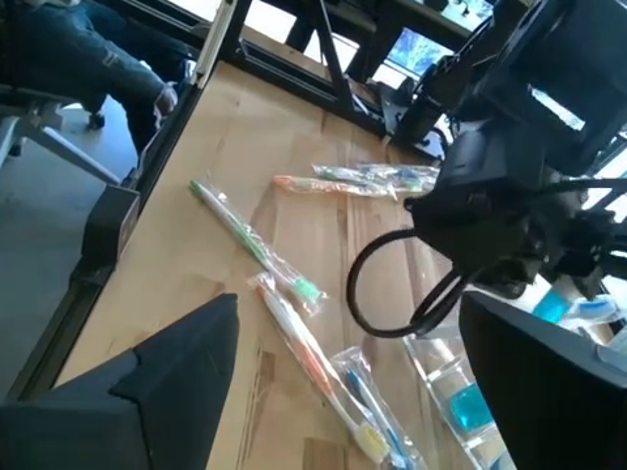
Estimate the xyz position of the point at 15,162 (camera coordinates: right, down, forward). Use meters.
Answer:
(-0.929, -0.226, 1.308)

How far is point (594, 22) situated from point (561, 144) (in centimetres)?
6.8

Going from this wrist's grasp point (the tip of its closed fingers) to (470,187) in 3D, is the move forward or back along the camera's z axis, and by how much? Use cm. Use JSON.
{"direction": "forward", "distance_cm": 13.1}

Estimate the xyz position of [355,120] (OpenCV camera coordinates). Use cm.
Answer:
(7.3, -19.8, 73.0)

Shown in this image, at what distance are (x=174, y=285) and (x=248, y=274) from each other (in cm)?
7.3

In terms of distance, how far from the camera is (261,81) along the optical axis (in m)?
0.678

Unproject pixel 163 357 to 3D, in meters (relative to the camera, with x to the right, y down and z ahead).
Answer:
(-0.025, 0.020, 0.070)

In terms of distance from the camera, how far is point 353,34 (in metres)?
0.972

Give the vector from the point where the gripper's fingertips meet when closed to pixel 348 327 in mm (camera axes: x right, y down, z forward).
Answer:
(24, 75, 318)

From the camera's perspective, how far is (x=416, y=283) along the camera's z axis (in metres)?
0.525

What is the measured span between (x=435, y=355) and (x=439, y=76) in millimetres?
451

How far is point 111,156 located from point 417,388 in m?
1.415

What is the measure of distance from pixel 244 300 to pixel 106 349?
12.3 centimetres

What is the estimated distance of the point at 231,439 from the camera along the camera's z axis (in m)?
0.303

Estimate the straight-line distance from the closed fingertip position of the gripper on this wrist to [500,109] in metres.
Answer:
0.204

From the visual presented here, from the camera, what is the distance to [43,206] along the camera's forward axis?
4.129 ft

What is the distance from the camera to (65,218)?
1268mm

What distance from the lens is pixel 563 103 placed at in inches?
9.87

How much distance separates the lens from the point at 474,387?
385 millimetres

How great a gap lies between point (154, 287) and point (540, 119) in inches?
12.29

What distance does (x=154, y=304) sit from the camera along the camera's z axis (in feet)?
1.134

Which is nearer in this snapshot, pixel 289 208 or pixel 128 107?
pixel 289 208

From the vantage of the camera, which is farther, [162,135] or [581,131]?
[162,135]

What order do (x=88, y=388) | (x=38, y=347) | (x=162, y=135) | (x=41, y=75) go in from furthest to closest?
(x=41, y=75), (x=162, y=135), (x=38, y=347), (x=88, y=388)

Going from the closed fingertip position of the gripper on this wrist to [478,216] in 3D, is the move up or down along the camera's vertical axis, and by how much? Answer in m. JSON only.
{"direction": "up", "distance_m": 0.030}

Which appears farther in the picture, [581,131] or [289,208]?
[289,208]

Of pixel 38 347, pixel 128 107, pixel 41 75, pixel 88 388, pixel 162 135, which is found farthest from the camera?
pixel 128 107
